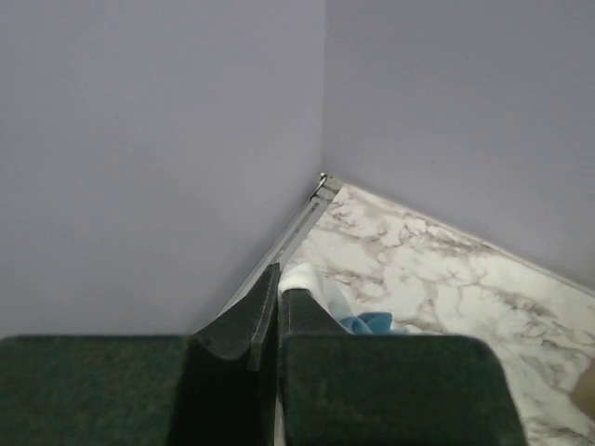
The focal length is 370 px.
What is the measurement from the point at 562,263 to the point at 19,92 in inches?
29.59

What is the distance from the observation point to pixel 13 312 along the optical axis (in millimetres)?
291

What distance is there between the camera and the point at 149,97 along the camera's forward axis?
315 mm

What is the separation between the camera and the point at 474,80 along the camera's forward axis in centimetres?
48.1

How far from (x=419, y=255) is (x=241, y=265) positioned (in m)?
0.320

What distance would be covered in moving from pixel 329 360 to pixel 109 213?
350mm

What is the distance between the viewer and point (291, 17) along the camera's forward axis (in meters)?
0.449

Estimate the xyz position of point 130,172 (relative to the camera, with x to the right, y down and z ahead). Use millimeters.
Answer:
(-156, -51, 333)

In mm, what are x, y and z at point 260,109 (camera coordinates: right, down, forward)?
(-52, -156, 478)

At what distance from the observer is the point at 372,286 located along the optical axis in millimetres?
628

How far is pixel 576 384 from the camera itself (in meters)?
0.527

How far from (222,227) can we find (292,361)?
504 mm

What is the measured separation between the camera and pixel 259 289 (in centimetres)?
11.4

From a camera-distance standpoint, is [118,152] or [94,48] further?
[118,152]

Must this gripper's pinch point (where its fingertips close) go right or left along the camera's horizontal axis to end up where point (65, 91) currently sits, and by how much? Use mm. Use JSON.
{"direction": "left", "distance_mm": 157}

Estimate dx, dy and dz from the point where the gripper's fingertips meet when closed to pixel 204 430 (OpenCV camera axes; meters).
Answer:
(-0.005, 0.005, -0.107)

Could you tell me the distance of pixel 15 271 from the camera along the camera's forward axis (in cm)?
27.6

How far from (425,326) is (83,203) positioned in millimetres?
512

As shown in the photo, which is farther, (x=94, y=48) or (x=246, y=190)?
(x=246, y=190)

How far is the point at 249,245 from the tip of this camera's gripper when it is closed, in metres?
0.488

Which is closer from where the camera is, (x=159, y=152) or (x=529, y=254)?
(x=159, y=152)

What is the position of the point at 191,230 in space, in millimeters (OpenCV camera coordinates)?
(-137, 4, 460)

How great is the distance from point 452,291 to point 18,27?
0.632 metres

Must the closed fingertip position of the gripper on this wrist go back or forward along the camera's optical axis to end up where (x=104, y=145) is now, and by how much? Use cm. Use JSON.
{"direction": "forward", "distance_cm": 14.7}

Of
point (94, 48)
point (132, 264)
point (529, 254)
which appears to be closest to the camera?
point (94, 48)

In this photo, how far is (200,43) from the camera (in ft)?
1.111

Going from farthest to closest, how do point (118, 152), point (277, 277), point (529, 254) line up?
point (529, 254) → point (118, 152) → point (277, 277)
